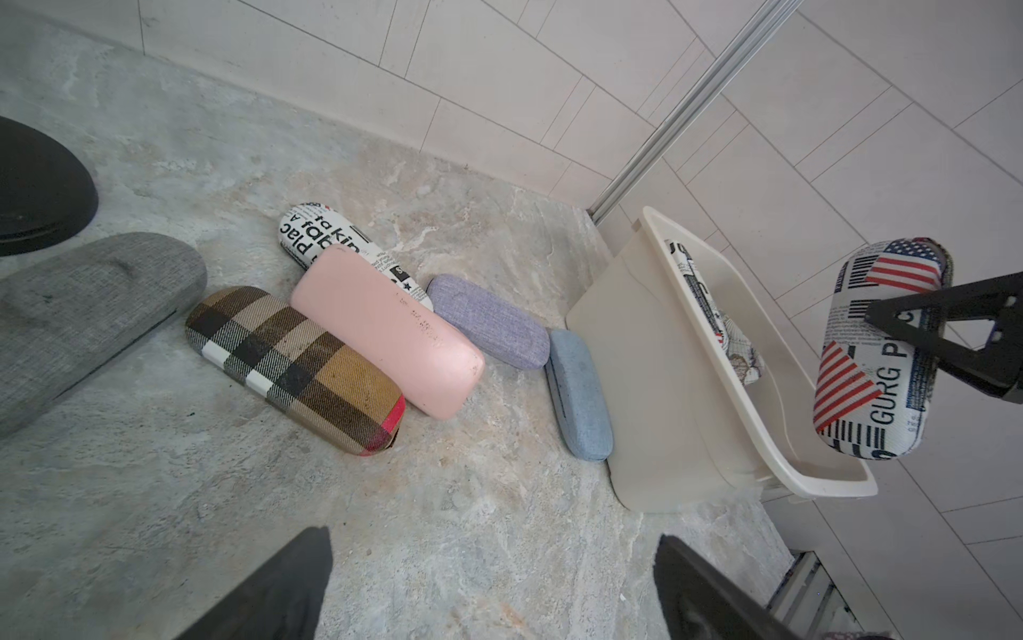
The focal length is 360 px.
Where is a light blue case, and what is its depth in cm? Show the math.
Location: (578, 392)
Edges: (559, 329), (594, 461)
Apparent span = sqrt((594 - 559)^2 + (461 - 329)^2) = 137 px
Real span: about 15.2 cm
Depth = focal length * real span / apparent span = 360 * 15.2 / 137 = 39.9 cm
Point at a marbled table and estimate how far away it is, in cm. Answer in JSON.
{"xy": [497, 498], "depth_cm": 31.9}
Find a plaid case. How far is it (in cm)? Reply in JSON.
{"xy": [293, 367], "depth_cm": 25.1}
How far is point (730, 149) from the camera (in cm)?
65.0
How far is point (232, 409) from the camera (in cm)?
24.7
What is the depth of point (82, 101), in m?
0.302
